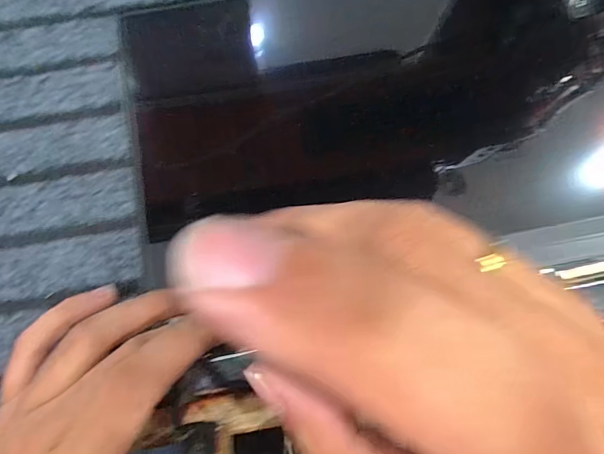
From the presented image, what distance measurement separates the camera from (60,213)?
0.22m

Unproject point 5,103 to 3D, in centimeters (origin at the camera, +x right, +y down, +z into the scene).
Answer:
(-17.8, -7.5, 22.7)

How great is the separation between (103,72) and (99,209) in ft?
0.29

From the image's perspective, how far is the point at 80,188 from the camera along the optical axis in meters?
0.22

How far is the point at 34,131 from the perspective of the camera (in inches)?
8.80

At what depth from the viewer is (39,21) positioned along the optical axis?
0.789ft

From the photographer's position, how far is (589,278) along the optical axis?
216 mm

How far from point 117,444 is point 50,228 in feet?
0.43

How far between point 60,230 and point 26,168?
4.4 cm

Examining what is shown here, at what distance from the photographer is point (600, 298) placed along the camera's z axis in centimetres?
21.7

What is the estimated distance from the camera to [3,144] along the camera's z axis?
22.3cm

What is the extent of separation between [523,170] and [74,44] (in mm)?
743

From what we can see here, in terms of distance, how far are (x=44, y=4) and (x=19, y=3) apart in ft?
0.05

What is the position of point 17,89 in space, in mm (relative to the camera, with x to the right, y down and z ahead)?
(-174, -84, 230)

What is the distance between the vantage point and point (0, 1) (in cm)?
24.2

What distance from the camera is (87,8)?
0.800 ft

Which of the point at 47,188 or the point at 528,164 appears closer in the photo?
the point at 47,188

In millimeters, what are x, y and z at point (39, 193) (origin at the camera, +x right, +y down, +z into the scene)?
(-147, -20, 216)

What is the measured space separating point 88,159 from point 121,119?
0.03 m
